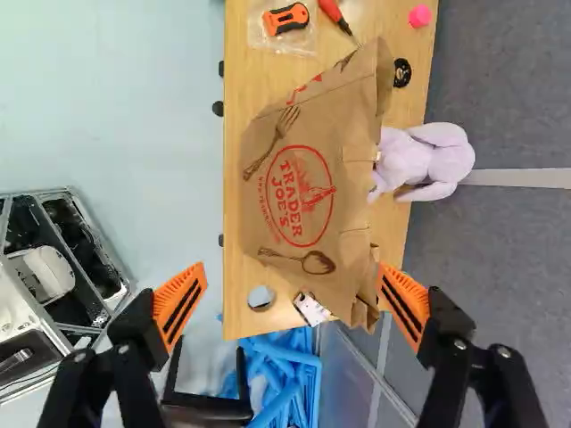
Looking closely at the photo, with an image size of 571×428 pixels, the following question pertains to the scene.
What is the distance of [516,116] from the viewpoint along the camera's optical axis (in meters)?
0.49

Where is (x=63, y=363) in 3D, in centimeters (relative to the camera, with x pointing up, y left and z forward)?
(-6.5, 10.6, 9.4)

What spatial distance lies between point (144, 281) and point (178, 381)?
2.284 feet

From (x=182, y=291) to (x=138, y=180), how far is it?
1139 millimetres

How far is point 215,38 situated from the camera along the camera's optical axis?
3.344 ft

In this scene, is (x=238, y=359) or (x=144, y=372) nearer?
(x=144, y=372)

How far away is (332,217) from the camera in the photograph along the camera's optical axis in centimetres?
32.2

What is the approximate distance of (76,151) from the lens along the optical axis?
92.4cm

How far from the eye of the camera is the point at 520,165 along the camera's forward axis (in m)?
0.48

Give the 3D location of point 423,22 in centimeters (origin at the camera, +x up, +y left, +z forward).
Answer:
(55.9, -36.4, 57.7)

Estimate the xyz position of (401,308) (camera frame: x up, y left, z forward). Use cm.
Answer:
(-5.7, -7.2, 14.1)

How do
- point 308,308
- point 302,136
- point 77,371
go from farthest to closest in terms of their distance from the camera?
1. point 308,308
2. point 302,136
3. point 77,371

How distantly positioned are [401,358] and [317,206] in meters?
0.83

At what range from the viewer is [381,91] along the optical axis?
27.3cm

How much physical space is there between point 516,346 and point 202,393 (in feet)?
5.38

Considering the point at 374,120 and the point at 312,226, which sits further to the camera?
the point at 312,226

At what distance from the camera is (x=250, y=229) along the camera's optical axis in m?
0.51

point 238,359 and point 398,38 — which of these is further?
point 238,359

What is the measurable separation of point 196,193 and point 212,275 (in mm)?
478

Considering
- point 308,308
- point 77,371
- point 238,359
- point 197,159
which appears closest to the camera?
point 77,371

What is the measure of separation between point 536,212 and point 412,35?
57.6cm

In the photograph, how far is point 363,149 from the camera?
276mm

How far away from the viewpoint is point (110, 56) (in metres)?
0.90
